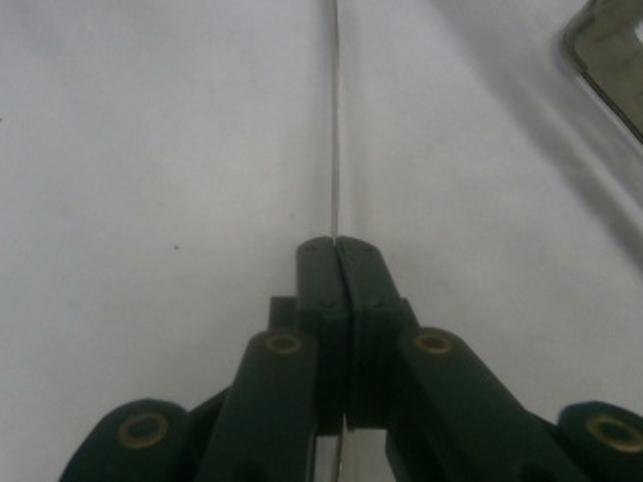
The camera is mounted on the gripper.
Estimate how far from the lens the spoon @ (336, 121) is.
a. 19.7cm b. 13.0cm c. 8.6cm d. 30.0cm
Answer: b.
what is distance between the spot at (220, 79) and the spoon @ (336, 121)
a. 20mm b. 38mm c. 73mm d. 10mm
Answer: b.
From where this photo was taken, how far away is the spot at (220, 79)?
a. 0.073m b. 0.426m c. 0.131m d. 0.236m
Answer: c.
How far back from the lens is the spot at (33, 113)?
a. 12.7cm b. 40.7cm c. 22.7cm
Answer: a.
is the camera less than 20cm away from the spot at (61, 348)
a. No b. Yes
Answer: b.
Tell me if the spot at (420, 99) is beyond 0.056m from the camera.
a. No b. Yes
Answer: b.
